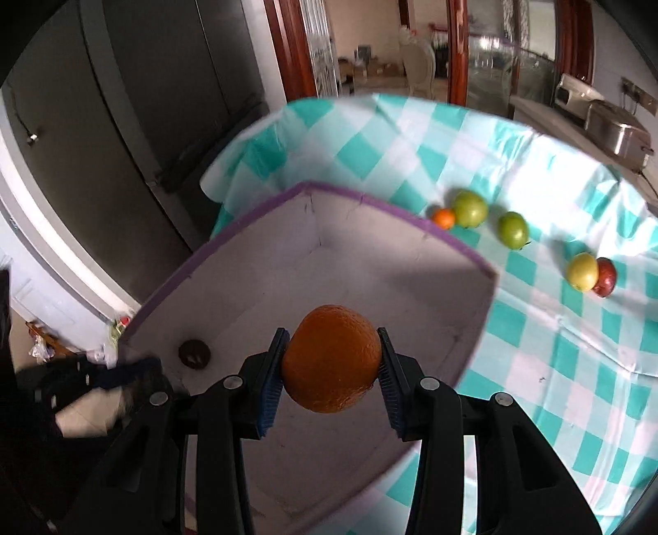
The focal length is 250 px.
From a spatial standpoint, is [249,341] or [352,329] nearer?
[352,329]

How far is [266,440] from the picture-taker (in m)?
0.228

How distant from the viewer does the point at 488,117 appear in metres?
0.313

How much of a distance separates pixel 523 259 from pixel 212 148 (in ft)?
2.487

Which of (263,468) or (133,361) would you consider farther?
(263,468)

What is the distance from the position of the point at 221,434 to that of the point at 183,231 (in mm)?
618

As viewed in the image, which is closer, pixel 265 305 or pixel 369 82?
pixel 265 305

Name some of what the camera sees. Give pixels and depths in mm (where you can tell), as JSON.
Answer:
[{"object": "steel cooker", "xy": [617, 132]}, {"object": "checked tablecloth", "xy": [535, 329], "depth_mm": 256}, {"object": "red apple", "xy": [605, 278]}, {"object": "yellow fruit", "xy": [583, 272]}, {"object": "large orange", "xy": [331, 364], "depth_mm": 86}, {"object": "dark cabinet", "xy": [144, 103]}]

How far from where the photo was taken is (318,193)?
0.994 ft

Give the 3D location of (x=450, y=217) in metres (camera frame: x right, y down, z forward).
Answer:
(0.188, -0.088, 0.362)

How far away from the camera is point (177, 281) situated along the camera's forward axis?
24.3 cm

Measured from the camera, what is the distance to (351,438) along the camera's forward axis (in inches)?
8.71

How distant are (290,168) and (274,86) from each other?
886 mm

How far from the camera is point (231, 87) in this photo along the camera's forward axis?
24.23 inches

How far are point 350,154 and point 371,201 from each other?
0.414ft

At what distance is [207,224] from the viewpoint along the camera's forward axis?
59.1cm

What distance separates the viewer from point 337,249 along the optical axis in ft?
1.201

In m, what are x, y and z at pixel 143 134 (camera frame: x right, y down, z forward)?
(-0.364, -0.270, 0.334)
